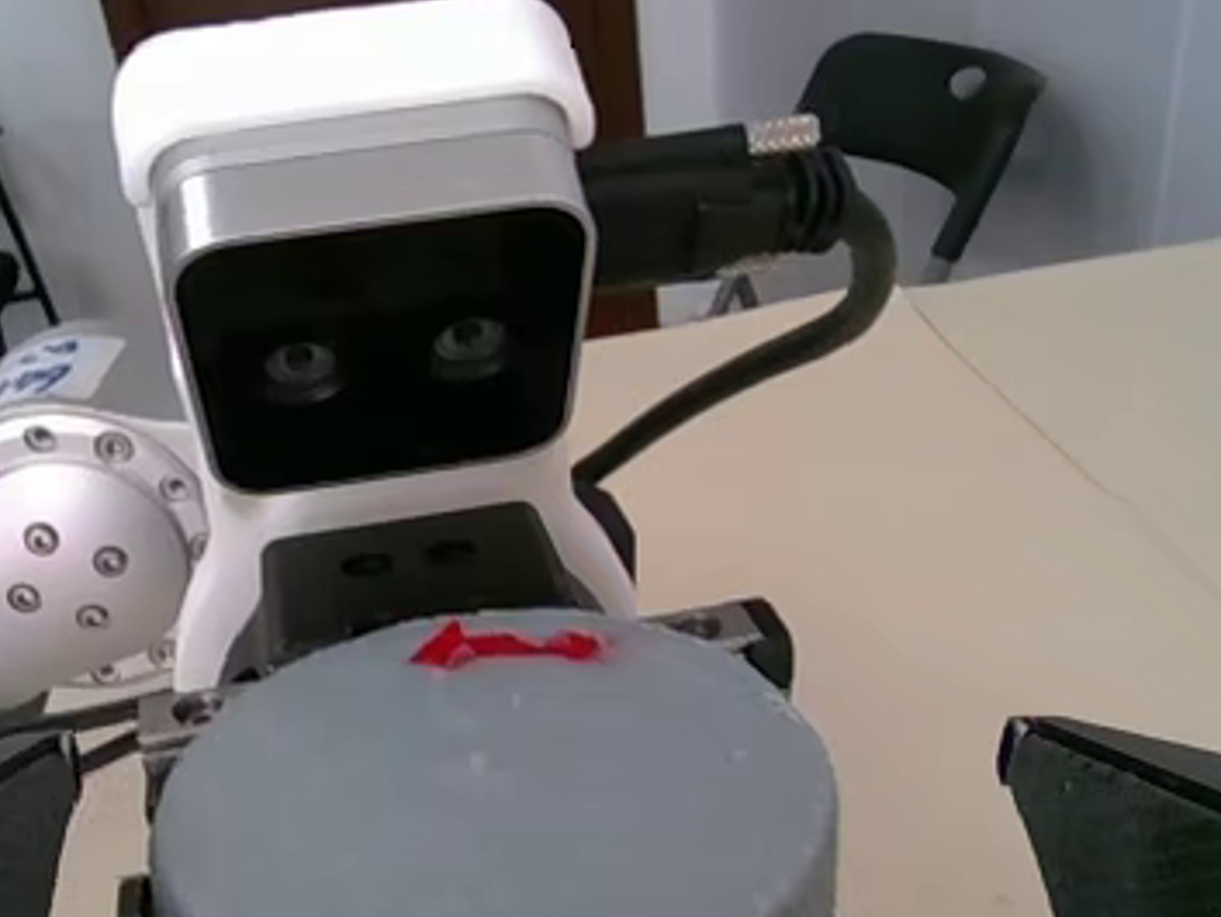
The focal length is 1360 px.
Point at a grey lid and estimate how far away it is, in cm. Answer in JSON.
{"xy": [503, 891], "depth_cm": 8.0}
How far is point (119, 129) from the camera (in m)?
0.13
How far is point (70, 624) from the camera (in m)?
0.24
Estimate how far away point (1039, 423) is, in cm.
54.3
